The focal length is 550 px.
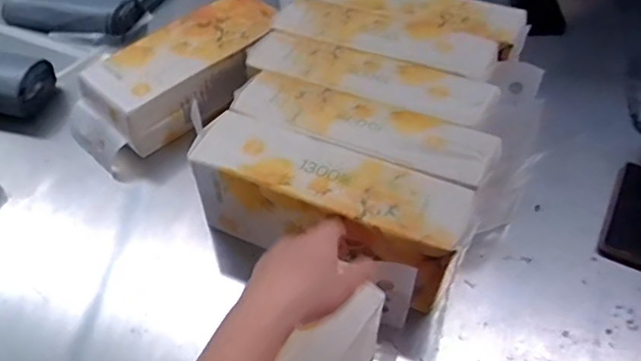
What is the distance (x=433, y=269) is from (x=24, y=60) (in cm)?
70.5

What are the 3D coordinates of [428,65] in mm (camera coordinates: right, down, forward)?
(139, -148, 739)

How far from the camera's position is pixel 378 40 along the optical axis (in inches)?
29.90

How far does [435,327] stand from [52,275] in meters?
0.468

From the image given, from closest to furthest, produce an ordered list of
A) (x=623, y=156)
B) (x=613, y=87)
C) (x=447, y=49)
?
(x=447, y=49)
(x=623, y=156)
(x=613, y=87)

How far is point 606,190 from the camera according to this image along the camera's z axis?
78.3 centimetres

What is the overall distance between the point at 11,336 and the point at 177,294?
0.626ft

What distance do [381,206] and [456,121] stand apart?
0.521ft

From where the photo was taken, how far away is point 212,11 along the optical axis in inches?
34.97

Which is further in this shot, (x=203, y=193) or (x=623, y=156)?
(x=623, y=156)

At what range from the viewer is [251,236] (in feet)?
2.239

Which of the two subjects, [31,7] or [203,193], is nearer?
[203,193]

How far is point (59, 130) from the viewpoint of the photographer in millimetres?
841

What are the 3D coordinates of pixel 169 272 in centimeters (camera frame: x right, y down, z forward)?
(-18.7, 11.3, 67.0)

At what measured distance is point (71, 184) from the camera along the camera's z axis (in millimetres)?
775

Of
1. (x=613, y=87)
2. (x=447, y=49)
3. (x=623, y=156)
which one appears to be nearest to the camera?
(x=447, y=49)

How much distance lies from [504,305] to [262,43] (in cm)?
45.5

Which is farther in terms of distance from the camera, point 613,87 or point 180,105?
point 613,87

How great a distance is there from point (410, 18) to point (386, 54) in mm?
94

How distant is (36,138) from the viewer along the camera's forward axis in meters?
0.833

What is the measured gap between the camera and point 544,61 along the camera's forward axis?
3.203 feet

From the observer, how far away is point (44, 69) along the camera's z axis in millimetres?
868

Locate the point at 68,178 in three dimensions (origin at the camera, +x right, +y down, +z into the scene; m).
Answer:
(-0.363, -0.002, 0.782)
